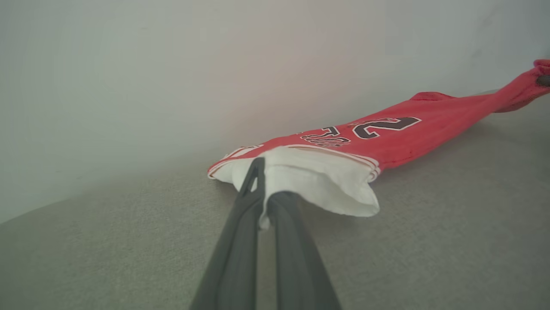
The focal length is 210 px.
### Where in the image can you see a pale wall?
column 172, row 65

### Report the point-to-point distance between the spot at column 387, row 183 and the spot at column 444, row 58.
The straight-line distance between the spot at column 387, row 183 and the spot at column 444, row 58 is 0.521 meters.

